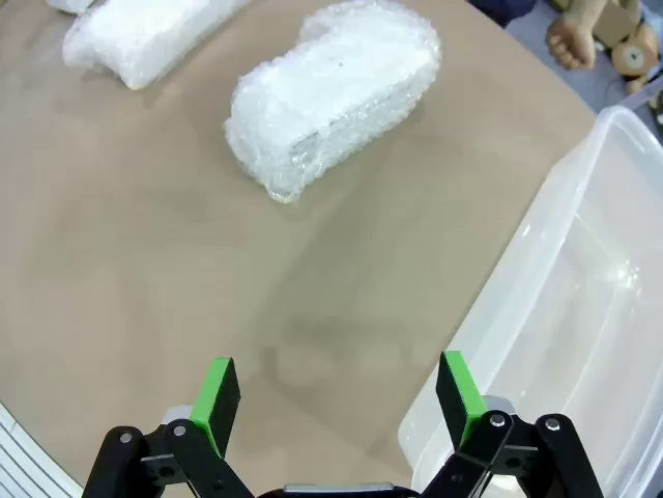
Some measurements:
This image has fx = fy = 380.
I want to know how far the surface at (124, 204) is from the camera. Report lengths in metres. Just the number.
0.252
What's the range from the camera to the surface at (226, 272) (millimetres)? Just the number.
257
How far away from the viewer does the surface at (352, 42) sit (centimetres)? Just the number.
21.0
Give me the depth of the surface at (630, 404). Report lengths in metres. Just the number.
0.246
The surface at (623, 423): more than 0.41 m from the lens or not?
No.
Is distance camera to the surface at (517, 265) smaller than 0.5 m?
Yes.
